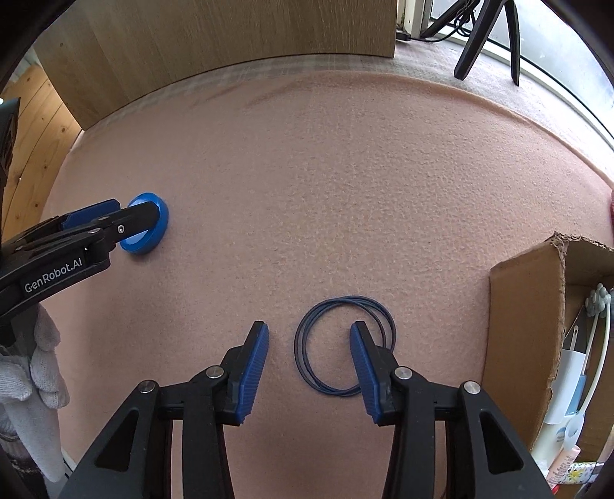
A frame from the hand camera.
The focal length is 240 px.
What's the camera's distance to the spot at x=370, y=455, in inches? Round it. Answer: Roughly 4 in from the viewpoint.
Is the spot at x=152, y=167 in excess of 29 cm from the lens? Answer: no
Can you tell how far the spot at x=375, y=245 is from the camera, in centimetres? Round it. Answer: Somewhere near 13 cm.
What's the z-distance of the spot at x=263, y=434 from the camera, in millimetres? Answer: I'd estimate 116 mm.
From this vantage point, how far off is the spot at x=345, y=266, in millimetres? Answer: 131 mm, roughly.
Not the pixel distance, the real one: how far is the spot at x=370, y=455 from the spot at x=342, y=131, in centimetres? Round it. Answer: 22 cm
